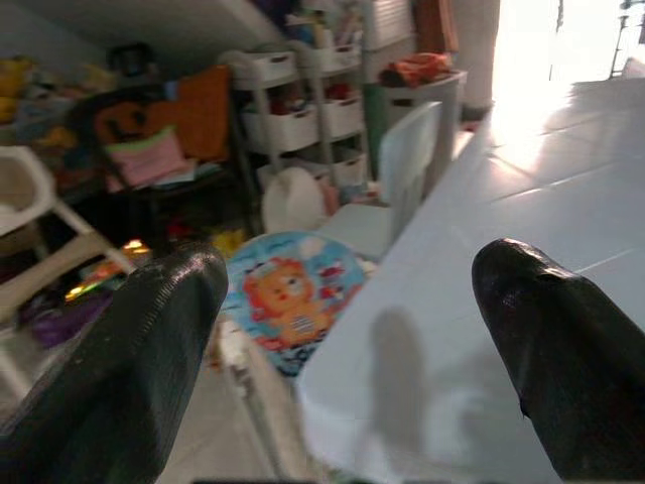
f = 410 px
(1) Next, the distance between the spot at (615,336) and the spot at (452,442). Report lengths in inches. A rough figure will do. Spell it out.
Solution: five inches
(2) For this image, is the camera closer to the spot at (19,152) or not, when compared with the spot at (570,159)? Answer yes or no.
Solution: no
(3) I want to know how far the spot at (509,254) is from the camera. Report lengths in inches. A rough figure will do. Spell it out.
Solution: four inches
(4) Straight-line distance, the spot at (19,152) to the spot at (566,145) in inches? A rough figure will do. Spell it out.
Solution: fifty-one inches
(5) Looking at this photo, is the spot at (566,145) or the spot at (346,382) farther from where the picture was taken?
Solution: the spot at (566,145)
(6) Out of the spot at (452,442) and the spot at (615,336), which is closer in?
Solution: the spot at (615,336)
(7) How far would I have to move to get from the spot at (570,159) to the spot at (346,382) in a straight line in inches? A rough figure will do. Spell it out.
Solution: fourteen inches
